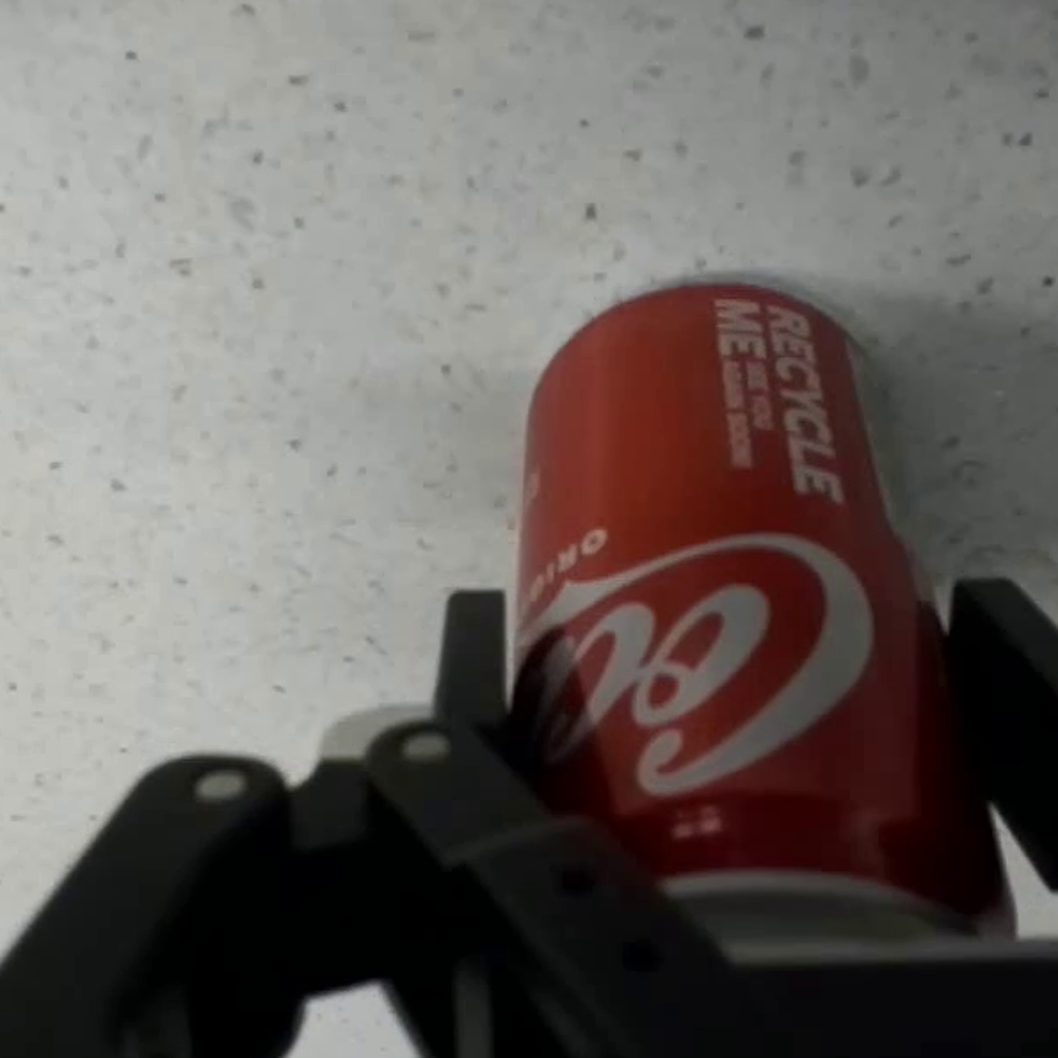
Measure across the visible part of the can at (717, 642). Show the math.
True size ≈ 4.9 cm
Endpoints: (534, 692), (924, 586)
Size in the image = √((924 − 534)² + (692 − 586)²) = 404 px
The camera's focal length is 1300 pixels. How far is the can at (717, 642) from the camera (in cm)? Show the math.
Depth = focal length × true size ÷ size in the image = 1300 × 4.9 ÷ 404 = 15.8 cm
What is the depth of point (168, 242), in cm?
20.2
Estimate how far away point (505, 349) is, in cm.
21.1
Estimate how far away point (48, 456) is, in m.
0.23
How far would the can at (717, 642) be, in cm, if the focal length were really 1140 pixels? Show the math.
Depth = focal length × true size ÷ size in the image = 1140 × 4.9 ÷ 404 = 13.8 cm
